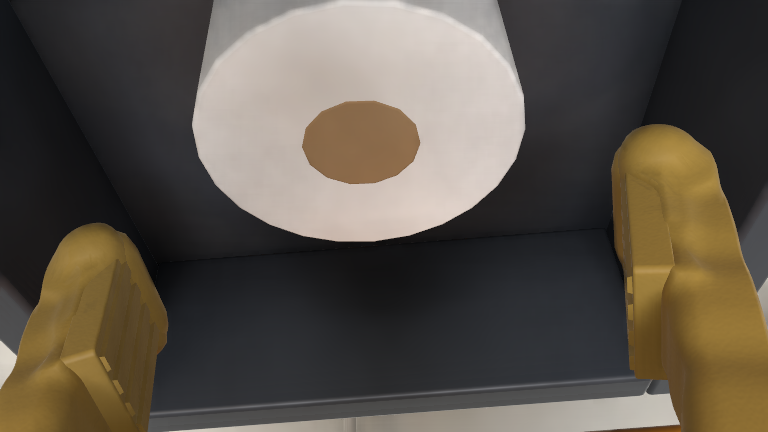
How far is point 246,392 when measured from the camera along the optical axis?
219 millimetres

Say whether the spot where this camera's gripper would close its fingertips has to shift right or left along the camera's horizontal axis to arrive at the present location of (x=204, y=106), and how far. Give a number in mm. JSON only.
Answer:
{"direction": "left", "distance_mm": 33}

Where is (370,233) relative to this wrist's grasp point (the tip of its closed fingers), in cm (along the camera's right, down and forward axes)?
(-0.1, 0.0, 3.1)

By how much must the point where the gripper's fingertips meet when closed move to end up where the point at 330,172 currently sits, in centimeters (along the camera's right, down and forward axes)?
(-1.0, -1.4, 1.3)

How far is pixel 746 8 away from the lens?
14.5cm

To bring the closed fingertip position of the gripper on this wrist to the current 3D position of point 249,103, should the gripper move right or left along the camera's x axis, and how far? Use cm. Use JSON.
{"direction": "left", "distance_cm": 2.4}

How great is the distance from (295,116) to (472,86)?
36 mm

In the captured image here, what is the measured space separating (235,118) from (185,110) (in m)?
0.070

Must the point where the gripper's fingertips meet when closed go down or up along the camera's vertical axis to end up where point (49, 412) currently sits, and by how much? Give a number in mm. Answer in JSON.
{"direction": "down", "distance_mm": 24}

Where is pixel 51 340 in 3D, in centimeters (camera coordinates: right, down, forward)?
(-5.4, 2.0, 11.0)

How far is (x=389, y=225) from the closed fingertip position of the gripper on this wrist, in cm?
2.9

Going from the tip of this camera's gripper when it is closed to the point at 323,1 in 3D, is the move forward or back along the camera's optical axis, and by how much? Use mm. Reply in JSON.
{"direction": "back", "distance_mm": 19}

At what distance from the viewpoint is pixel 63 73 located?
0.185 metres

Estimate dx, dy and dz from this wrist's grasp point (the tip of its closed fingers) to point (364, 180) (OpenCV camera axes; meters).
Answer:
(-0.002, -0.012, 0.015)

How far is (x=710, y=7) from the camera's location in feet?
0.528

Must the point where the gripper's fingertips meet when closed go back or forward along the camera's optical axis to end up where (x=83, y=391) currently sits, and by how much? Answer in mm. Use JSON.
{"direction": "back", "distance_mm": 31}

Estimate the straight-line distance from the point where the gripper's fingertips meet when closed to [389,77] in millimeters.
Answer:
32

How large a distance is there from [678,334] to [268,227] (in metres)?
0.176

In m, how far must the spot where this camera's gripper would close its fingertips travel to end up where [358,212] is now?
0.025

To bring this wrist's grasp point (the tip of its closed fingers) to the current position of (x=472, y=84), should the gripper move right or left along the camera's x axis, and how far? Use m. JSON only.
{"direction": "right", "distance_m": 0.019}
